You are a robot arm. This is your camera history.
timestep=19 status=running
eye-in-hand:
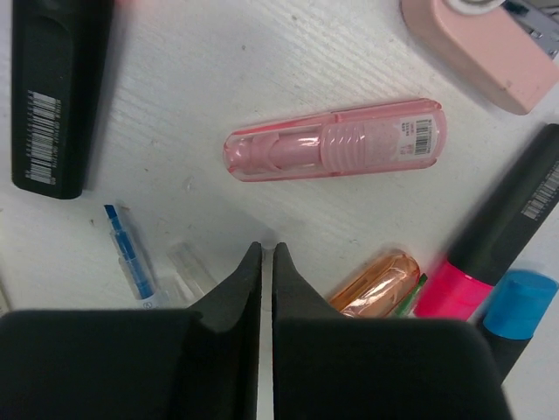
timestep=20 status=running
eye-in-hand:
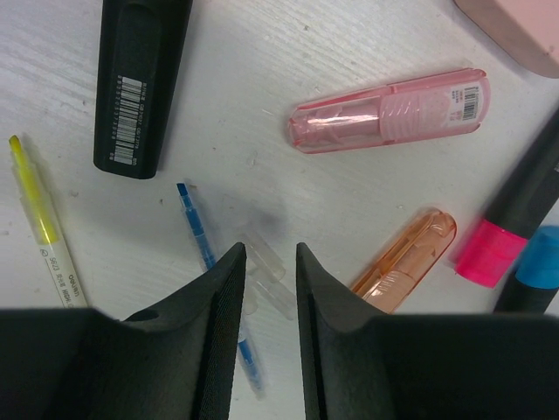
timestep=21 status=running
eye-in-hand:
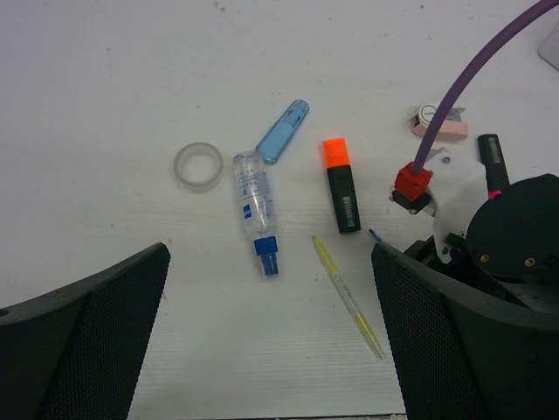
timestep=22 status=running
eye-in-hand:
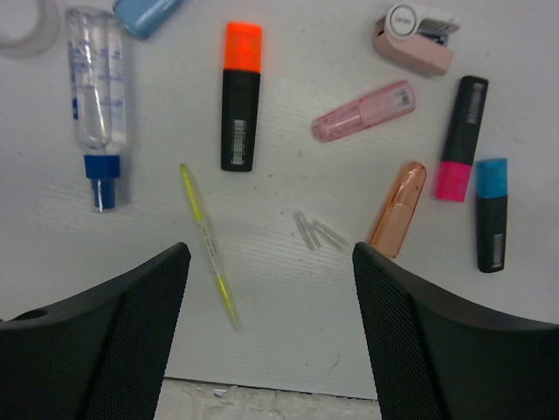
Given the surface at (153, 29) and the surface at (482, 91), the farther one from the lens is the surface at (482, 91).
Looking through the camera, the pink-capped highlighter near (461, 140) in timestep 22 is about eleven inches away.
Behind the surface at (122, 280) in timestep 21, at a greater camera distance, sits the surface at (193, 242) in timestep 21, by ten inches.
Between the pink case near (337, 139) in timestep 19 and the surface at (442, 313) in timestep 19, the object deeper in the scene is the surface at (442, 313) in timestep 19.
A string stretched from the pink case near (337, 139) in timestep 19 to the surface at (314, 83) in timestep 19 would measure one inch.
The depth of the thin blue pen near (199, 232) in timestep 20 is six inches.
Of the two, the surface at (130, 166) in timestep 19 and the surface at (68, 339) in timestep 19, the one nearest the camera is the surface at (68, 339) in timestep 19.
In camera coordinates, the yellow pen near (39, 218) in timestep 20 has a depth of six inches.
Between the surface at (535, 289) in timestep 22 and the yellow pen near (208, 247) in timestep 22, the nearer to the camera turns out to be the yellow pen near (208, 247) in timestep 22.
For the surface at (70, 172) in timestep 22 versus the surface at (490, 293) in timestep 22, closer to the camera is the surface at (70, 172) in timestep 22.
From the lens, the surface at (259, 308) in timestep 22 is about eleven inches away.
